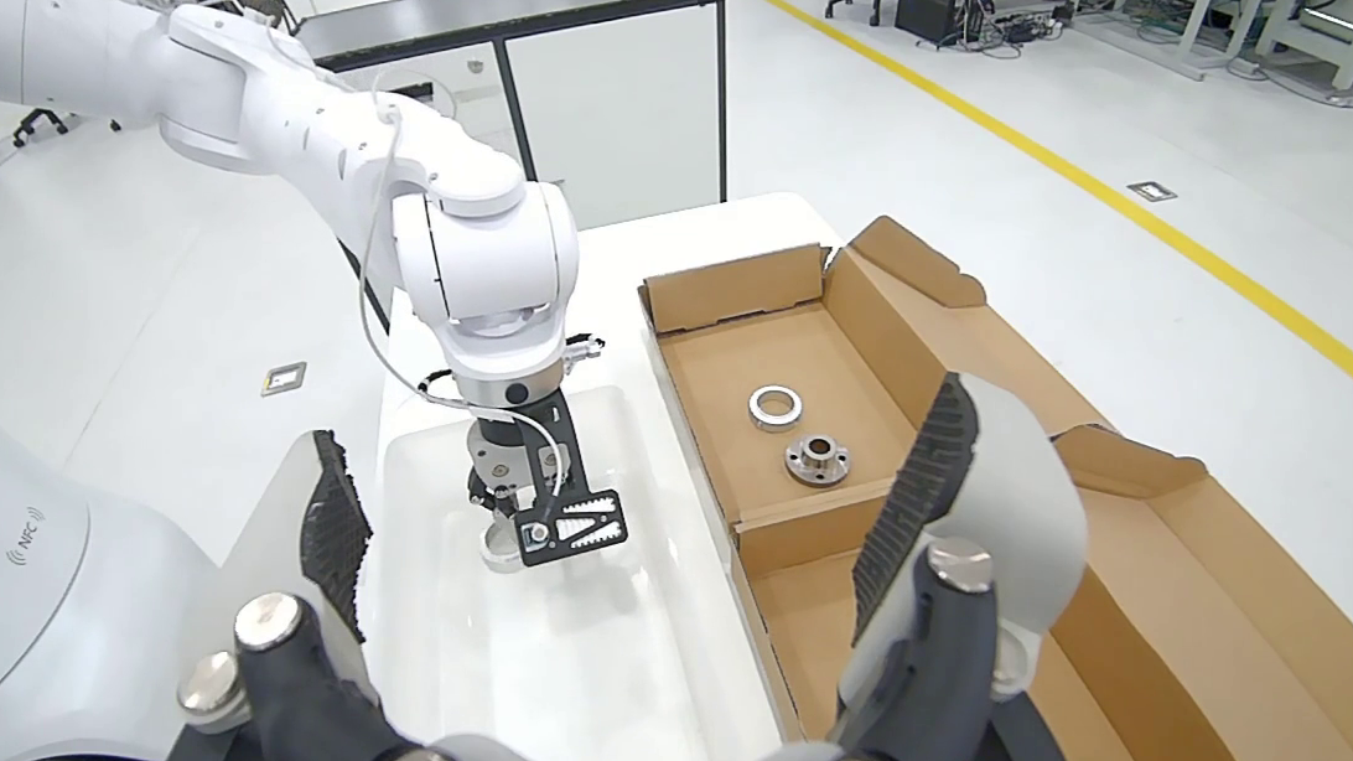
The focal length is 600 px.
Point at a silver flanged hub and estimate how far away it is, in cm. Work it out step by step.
Pixel: (818, 461)
Endpoints: (786, 459), (849, 459)
Apparent size = 849 − 786 = 63 px
Real size ≈ 5.6 cm
Depth = focal length × real size / apparent size = 600 × 5.6 / 63 = 53.3 cm
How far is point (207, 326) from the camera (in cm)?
201.2
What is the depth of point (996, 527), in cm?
7.9
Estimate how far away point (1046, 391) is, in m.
0.641
